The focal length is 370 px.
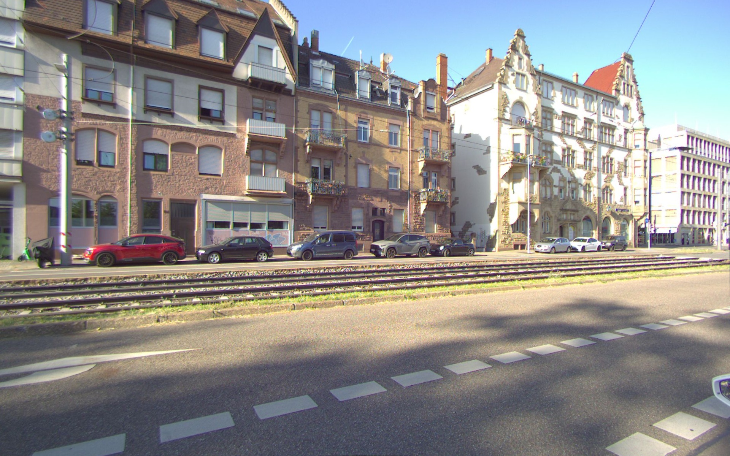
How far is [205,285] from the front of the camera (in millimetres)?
10588

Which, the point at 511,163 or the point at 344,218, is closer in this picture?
the point at 344,218

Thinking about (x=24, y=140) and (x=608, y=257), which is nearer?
(x=24, y=140)

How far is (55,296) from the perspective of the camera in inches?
339

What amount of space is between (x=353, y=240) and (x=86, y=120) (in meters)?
16.4

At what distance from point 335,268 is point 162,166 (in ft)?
48.2

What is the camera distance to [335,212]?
2848 centimetres

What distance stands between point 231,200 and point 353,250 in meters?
8.69

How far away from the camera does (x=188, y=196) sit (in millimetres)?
23465

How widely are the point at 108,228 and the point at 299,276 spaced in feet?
51.3

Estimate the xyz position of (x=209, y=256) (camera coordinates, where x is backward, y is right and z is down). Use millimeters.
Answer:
(-19642, -8318, 1314)

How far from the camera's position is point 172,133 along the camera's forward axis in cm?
2297

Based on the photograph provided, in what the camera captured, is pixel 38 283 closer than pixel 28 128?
Yes

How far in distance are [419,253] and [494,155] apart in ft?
52.8

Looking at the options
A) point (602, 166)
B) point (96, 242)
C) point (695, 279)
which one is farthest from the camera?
point (602, 166)

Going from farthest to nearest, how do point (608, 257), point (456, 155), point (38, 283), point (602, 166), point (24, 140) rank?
point (602, 166) > point (456, 155) > point (608, 257) > point (24, 140) > point (38, 283)

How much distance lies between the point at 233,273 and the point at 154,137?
14.0m

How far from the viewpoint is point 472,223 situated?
39.4m

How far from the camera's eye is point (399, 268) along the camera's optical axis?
639 inches

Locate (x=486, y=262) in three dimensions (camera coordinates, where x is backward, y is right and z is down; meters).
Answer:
(-19.01, 6.05, 1.54)

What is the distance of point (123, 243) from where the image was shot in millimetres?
17935

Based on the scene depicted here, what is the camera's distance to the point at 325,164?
92.5 ft

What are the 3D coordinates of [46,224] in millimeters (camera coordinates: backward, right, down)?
(-20118, -17285, -318)
